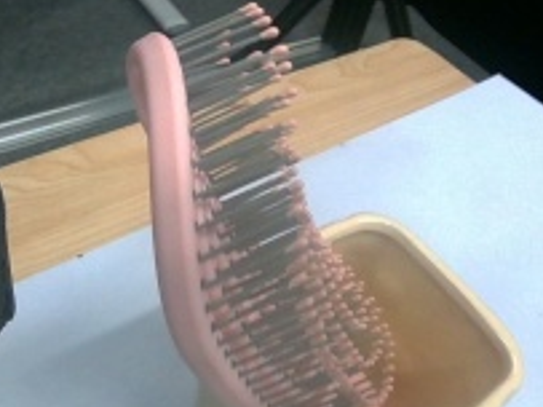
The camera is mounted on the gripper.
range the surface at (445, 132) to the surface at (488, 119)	2 in
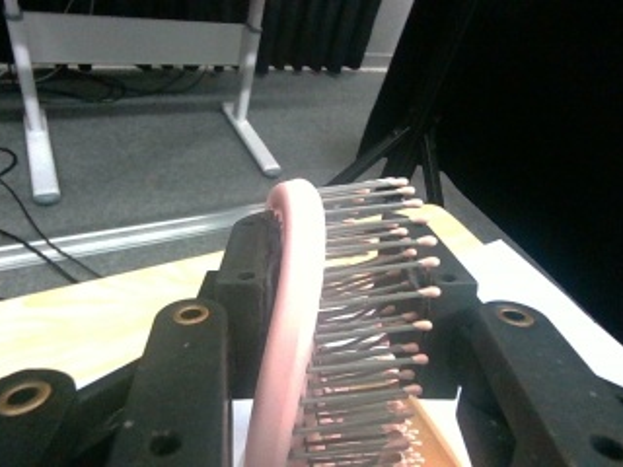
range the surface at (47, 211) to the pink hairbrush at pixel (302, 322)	52 in
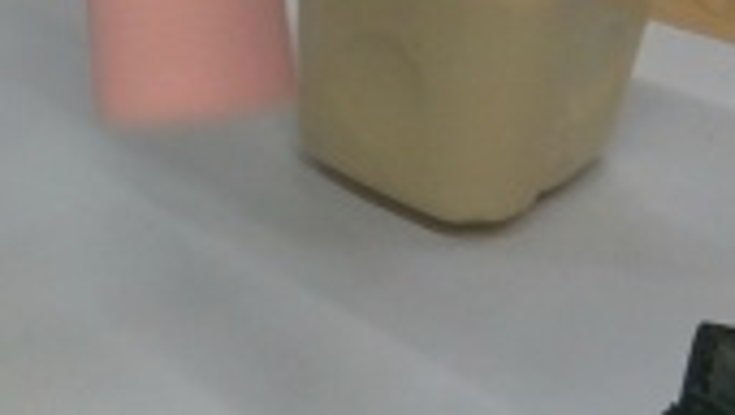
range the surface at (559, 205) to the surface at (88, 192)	6 in
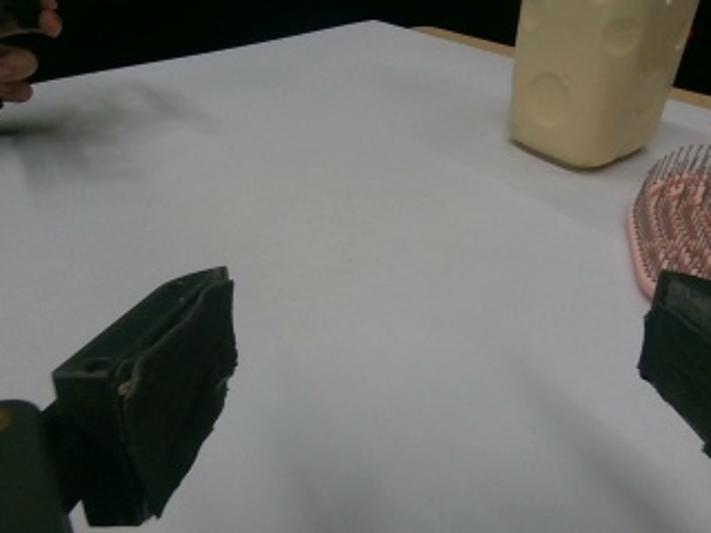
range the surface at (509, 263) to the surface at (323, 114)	9 in
